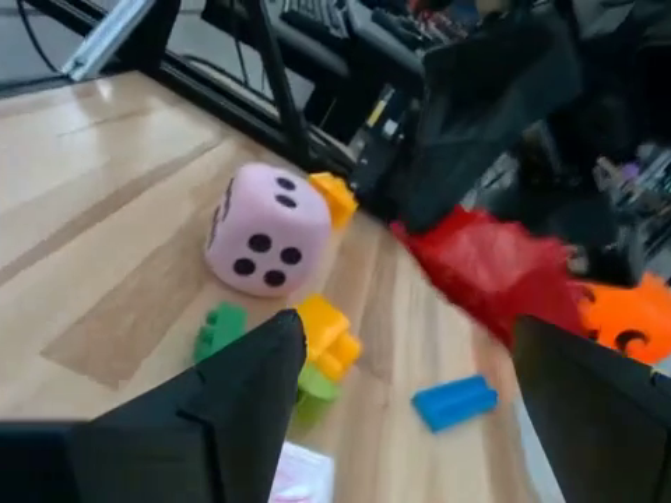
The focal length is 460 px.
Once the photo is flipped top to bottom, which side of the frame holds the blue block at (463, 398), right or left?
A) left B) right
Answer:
B
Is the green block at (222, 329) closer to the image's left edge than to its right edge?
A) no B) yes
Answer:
B
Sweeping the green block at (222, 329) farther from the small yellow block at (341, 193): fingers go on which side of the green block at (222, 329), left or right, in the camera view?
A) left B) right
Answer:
B
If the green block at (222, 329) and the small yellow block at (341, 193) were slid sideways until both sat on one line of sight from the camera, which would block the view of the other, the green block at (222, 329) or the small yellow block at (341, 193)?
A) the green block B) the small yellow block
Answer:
A
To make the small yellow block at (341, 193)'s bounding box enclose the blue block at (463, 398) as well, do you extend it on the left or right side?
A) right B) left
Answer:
A
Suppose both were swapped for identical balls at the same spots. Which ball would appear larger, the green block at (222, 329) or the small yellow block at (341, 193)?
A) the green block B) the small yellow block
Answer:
A
